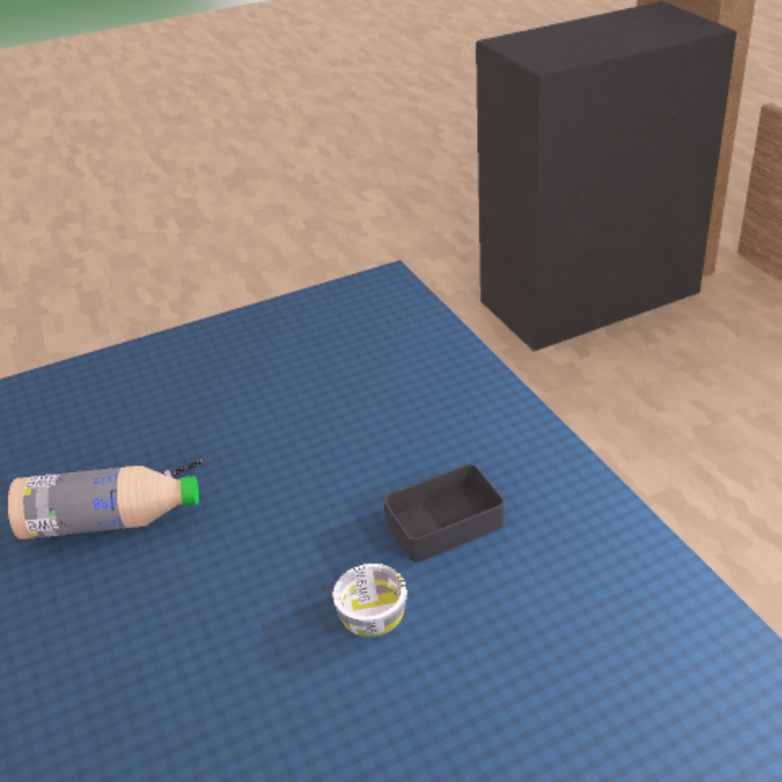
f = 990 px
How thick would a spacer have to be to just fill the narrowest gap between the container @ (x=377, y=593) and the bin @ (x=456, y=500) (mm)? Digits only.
39

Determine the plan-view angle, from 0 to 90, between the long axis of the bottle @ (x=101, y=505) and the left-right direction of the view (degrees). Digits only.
4

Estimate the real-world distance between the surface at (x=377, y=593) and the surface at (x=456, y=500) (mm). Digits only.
153

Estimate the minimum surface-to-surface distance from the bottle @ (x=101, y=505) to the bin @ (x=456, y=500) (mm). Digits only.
199

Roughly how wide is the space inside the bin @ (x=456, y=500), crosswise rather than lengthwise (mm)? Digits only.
70

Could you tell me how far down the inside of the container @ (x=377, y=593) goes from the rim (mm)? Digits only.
22

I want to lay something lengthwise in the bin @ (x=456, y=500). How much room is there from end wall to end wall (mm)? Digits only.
106

